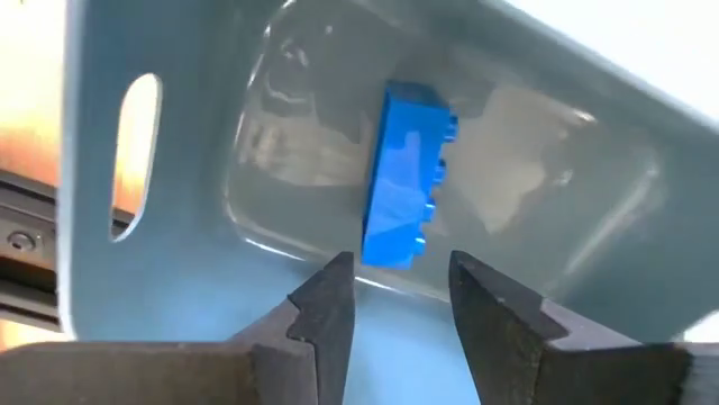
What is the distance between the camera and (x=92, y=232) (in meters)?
0.089

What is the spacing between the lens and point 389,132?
0.124m

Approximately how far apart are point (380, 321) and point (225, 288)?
7.6 centimetres

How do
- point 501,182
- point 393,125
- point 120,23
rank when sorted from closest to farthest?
point 120,23, point 393,125, point 501,182

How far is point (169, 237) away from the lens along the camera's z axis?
136 mm

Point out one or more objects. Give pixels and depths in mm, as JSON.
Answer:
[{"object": "blue block", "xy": [404, 173], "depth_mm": 131}, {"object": "grey-blue bin", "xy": [102, 214], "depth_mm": 89}]

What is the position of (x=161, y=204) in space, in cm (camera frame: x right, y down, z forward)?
(-6.9, -0.1, 12.4)

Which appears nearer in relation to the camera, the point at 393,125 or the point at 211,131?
the point at 393,125

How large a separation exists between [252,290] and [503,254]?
12.5 centimetres

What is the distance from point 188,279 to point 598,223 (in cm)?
18.8

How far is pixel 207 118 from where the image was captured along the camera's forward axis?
0.450 feet

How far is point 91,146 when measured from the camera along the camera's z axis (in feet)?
0.247

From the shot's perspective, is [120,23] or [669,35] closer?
[120,23]

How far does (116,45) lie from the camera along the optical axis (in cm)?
7.0

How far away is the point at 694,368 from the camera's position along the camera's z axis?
0.115 ft

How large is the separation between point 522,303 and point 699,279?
0.117 meters

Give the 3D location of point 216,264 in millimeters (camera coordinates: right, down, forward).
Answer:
(-64, 26, 159)

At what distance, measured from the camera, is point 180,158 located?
0.127 metres
